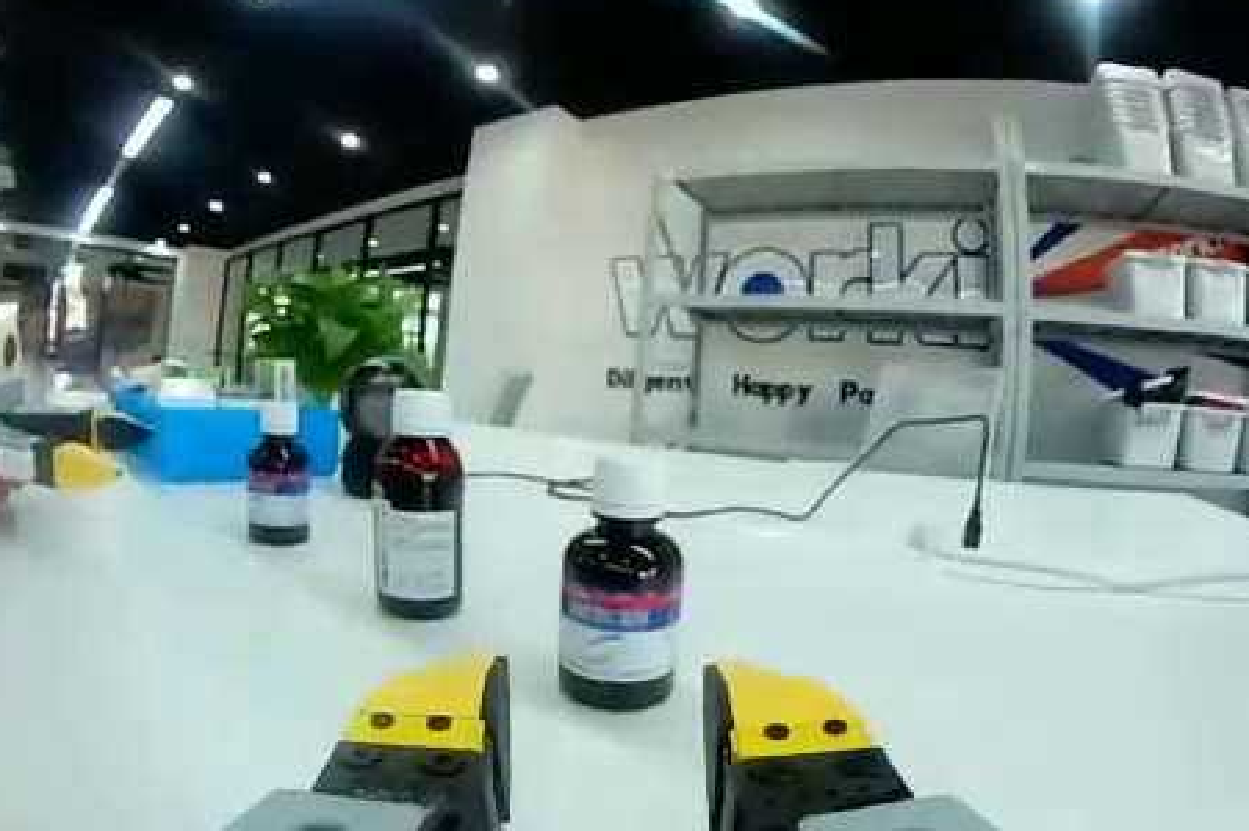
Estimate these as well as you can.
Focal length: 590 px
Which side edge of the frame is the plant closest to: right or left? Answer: Left.
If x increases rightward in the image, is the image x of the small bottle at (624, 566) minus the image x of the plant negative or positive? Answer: Positive.
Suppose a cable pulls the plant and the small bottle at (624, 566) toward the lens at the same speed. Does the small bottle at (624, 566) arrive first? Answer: Yes.
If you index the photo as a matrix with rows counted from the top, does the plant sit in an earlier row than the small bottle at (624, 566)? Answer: Yes.
